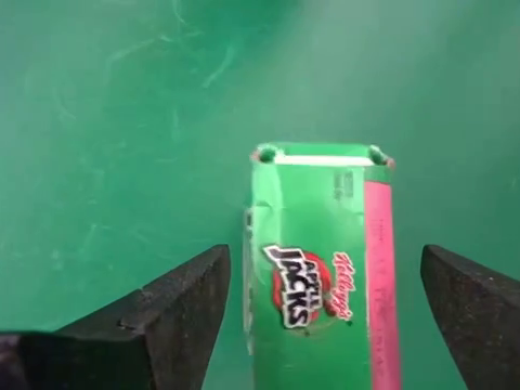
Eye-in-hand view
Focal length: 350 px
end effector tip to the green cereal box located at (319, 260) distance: 2.0 centimetres
